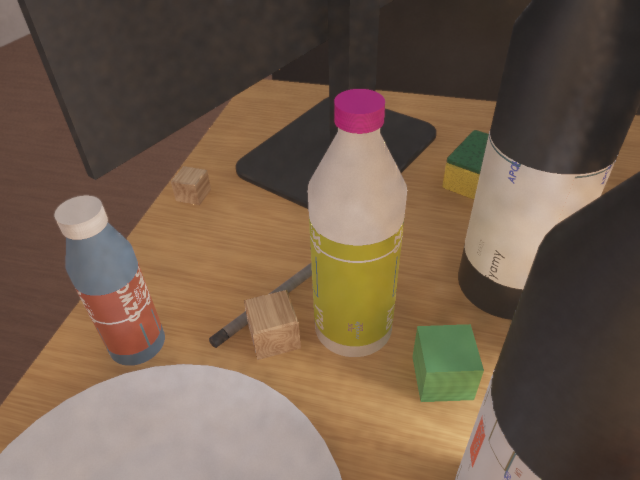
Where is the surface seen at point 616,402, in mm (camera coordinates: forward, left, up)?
(159, -89, -49)

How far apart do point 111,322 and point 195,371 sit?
7.2 centimetres

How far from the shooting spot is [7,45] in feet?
9.229

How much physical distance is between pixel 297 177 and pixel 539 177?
29.8 cm

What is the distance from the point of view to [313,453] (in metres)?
0.356

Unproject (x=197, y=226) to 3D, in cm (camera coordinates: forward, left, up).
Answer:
(55.7, 12.9, 1.4)

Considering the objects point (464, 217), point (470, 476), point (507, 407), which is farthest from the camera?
point (464, 217)

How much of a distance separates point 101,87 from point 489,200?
285mm

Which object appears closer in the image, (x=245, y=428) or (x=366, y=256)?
(x=366, y=256)

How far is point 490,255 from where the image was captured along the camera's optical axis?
42.5cm

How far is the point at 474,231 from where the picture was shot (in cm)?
43.5

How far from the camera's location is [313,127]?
67.5 cm

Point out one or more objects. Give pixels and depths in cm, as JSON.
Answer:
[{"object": "bottle", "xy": [356, 230], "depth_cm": 33.7}, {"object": "monitor", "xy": [200, 64], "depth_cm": 40.5}]

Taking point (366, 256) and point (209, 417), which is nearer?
point (366, 256)

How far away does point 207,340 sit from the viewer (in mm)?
450

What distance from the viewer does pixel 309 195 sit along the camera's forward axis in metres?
0.350

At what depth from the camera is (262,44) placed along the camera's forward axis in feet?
1.486

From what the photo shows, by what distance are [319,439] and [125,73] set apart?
0.917 feet
